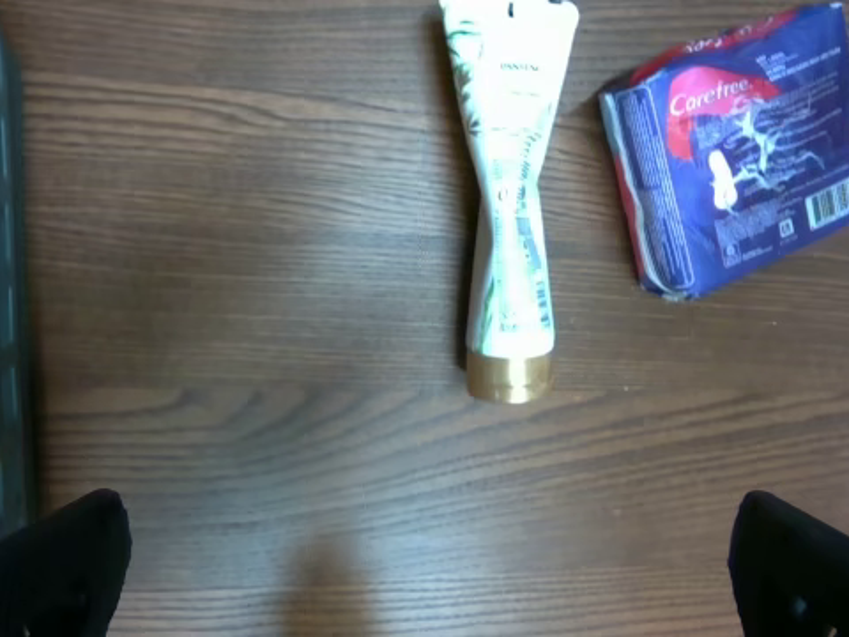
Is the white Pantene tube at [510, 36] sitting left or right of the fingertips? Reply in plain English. I'm going with right.
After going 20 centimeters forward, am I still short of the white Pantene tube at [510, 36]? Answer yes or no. yes
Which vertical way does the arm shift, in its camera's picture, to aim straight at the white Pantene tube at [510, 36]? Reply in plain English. That's a move up.
